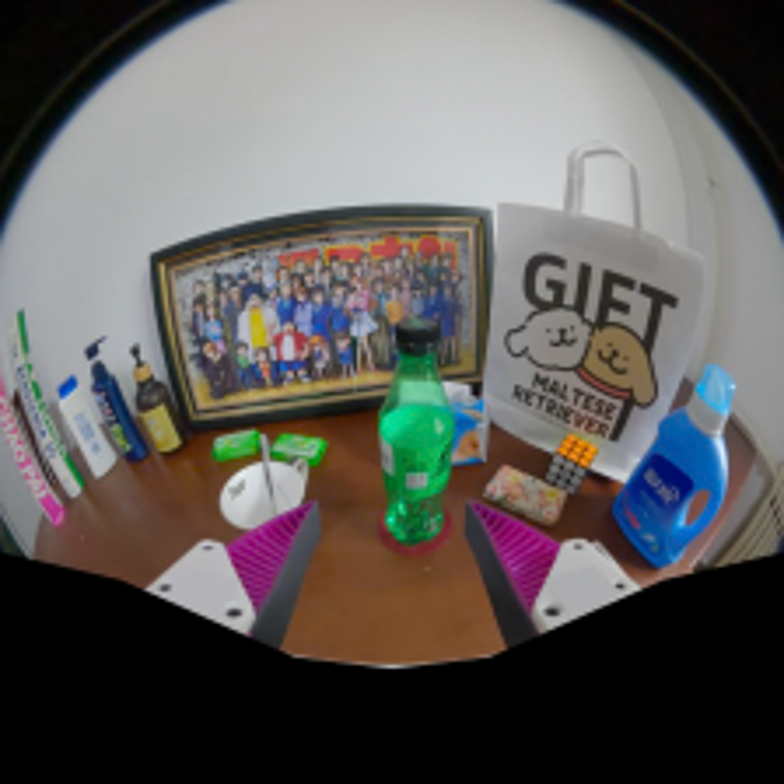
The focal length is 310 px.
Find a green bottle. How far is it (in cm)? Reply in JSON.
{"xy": [418, 421], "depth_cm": 22.8}
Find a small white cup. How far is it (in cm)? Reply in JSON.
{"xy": [246, 502], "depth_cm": 30.1}
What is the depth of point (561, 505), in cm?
32.6
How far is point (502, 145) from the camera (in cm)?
44.2
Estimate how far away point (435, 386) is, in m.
0.225
